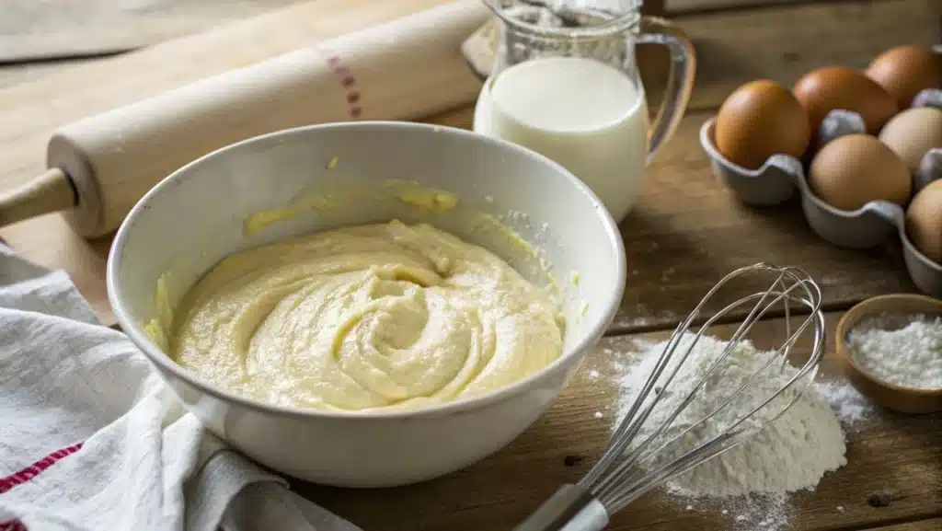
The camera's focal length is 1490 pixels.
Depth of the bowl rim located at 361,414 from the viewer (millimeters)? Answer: Its depth is about 598 millimeters.
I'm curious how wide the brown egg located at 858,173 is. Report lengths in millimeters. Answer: Just about 41 millimeters.
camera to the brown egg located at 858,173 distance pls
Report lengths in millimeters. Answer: Estimated at 808 millimeters.
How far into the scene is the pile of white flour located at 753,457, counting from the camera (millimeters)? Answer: About 688 millimeters from the camera.
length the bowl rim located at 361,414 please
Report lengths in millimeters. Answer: 217 millimeters, roughly.
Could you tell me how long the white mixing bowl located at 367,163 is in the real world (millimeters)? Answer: Somewhere around 251 millimeters.
